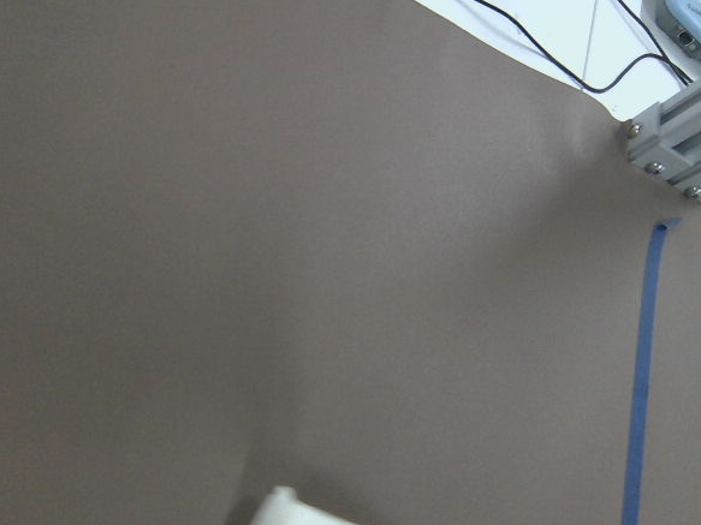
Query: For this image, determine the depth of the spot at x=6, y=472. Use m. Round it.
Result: 0.18
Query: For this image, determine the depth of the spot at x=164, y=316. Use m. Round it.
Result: 0.22
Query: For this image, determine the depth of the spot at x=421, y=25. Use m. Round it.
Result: 0.32
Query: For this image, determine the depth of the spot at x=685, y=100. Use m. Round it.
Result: 0.31
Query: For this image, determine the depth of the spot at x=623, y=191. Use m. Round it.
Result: 0.33
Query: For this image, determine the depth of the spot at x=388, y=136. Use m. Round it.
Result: 0.28
